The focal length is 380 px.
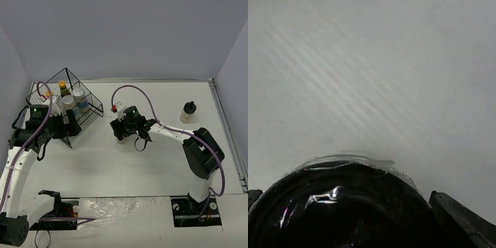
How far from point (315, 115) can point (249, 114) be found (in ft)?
0.125

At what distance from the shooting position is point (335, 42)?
216 millimetres

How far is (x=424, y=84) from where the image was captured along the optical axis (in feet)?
0.707

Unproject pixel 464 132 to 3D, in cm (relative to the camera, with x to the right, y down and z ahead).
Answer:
(5.2, 0.5, 21.4)

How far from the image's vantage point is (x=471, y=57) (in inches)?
8.55

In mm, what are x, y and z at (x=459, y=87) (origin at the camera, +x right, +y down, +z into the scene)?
(49, -20, 216)

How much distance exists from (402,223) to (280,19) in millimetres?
157

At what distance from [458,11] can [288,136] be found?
0.120m

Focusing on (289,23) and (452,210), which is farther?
(289,23)

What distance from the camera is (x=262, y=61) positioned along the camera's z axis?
21.4cm

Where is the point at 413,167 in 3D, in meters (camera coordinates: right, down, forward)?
(0.023, 0.025, 0.212)

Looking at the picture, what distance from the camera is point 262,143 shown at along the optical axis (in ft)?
0.693

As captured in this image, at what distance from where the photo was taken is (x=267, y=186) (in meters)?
0.210

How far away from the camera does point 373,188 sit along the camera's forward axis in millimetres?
103

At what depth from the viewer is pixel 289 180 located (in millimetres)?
103

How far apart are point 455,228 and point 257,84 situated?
0.484 feet

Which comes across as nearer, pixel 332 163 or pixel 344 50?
pixel 332 163

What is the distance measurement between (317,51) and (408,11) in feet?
0.186

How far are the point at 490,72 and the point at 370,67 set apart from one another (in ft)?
0.222

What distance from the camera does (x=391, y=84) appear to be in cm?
21.5

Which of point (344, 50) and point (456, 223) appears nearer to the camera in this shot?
point (456, 223)
